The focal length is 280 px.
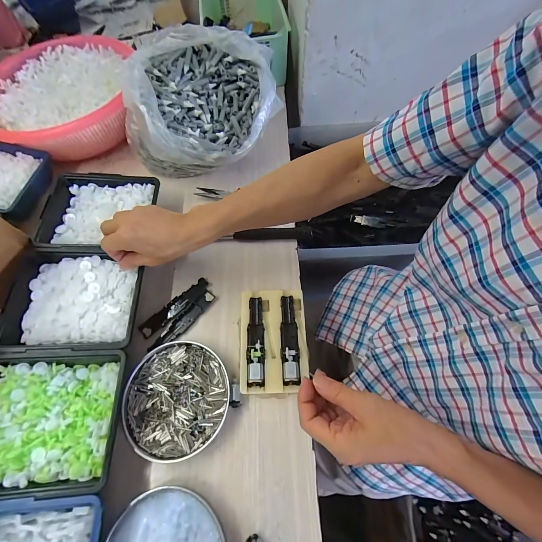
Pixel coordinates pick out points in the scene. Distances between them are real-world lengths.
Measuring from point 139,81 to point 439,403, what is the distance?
24.46 inches

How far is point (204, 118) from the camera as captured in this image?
0.48m

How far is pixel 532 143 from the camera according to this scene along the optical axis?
0.21 meters

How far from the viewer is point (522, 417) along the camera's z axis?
248 millimetres

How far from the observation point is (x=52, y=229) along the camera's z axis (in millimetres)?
431

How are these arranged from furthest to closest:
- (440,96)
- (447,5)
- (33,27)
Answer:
(33,27), (447,5), (440,96)

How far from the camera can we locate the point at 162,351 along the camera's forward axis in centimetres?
38.3

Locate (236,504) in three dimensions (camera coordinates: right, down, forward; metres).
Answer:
(-0.040, 0.268, 0.324)

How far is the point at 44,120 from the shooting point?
514 mm

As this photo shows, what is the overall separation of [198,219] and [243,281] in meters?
0.14

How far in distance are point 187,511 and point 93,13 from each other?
4.186 ft

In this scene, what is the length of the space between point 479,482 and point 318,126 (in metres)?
0.70

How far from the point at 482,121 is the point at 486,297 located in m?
0.15

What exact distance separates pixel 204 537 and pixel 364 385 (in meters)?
0.28

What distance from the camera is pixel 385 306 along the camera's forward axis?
449 millimetres

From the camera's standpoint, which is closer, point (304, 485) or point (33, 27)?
point (304, 485)

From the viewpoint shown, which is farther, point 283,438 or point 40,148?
point 40,148

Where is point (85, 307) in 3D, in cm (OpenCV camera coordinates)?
(-25.5, 5.0, 37.8)

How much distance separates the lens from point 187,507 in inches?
12.31

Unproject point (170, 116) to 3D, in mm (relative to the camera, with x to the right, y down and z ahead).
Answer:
(-169, -257, 455)

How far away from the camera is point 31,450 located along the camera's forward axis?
307mm

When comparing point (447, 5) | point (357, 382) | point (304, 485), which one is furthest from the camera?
point (447, 5)
